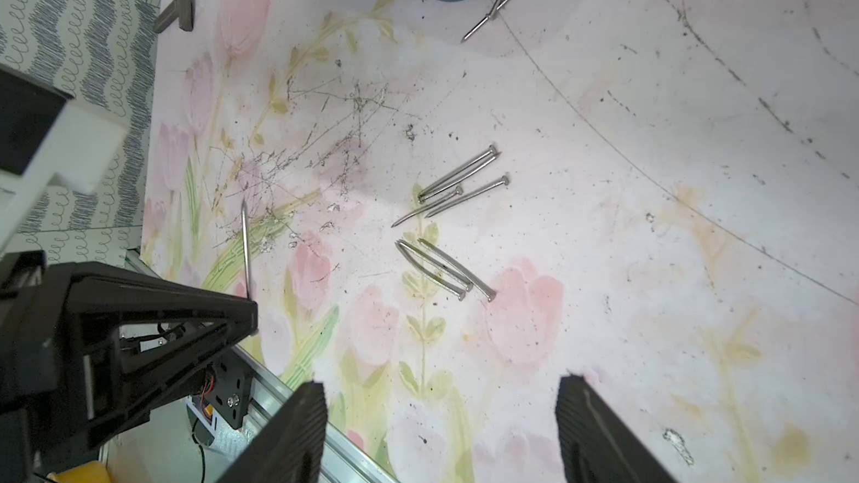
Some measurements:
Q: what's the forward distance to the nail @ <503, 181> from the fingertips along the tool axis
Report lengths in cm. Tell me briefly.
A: 16.7 centimetres along the approach axis.
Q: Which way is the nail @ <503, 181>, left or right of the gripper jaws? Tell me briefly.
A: I'd say right.
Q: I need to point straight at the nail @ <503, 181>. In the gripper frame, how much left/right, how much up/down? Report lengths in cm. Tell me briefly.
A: It's 4.3 centimetres to the right and 2.1 centimetres down.
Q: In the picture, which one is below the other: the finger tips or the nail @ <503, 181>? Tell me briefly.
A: In the picture, the finger tips are below the nail @ <503, 181>.
